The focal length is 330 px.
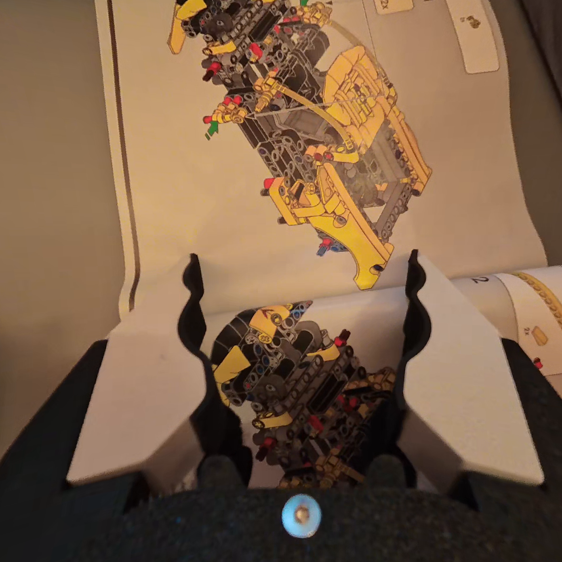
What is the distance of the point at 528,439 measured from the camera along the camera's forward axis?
5.9cm

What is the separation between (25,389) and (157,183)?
0.355ft

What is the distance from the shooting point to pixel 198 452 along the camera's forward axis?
7.1 centimetres

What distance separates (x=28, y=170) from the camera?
6.57 inches

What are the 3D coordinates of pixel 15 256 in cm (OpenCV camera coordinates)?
(-12.0, -1.1, 16.1)

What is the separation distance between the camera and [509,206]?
0.151 m

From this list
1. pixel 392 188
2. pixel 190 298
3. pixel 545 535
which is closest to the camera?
pixel 545 535

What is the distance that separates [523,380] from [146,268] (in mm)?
148

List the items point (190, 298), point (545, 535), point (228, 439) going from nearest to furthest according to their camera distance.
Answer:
point (545, 535), point (190, 298), point (228, 439)

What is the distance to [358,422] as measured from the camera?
0.128 metres

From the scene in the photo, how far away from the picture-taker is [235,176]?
0.522 feet

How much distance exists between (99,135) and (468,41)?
19.1 cm

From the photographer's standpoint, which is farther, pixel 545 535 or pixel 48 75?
pixel 48 75

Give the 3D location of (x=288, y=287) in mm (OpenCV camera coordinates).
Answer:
(4, 3, 149)

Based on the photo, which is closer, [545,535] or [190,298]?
[545,535]

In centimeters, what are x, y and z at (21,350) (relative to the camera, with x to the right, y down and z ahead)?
(-11.4, 3.1, 15.4)

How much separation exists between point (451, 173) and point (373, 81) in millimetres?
60

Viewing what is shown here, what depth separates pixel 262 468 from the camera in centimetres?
13.0

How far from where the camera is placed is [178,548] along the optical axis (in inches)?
1.82

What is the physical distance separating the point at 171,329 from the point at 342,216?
0.313 ft

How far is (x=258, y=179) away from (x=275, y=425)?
11.0 cm

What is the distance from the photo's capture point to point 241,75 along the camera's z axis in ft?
0.546
